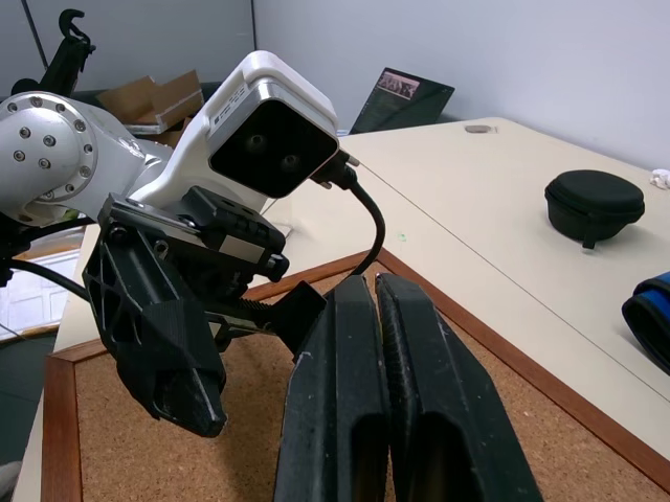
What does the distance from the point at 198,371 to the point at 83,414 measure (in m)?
0.216

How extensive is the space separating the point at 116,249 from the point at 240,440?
0.157 meters

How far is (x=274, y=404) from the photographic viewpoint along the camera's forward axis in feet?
0.841

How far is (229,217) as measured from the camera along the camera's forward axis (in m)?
0.159

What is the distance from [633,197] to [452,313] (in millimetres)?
267

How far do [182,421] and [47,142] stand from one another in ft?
0.593

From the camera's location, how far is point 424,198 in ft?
1.822

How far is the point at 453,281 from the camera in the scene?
0.388m

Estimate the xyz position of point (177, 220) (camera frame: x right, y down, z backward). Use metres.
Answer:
(-0.059, -0.012, -0.160)

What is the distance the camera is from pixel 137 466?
22.3cm

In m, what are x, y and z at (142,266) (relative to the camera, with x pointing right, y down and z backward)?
(-0.054, 0.005, -0.119)

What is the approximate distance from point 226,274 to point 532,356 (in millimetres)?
245

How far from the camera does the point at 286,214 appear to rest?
496 millimetres

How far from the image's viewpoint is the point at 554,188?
0.468m

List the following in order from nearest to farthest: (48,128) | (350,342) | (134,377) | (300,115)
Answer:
(350,342), (134,377), (300,115), (48,128)

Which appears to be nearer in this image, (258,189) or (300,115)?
(300,115)

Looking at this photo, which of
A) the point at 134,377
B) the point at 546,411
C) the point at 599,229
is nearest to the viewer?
the point at 134,377

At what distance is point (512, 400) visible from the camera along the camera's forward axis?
25.6 cm

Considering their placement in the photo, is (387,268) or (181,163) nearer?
(181,163)

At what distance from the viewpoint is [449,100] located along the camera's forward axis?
43.95 inches

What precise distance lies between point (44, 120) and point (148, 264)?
5.52 inches

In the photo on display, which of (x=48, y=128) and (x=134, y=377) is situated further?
(x=48, y=128)

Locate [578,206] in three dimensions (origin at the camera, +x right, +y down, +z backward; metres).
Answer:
(0.265, -0.046, -0.436)
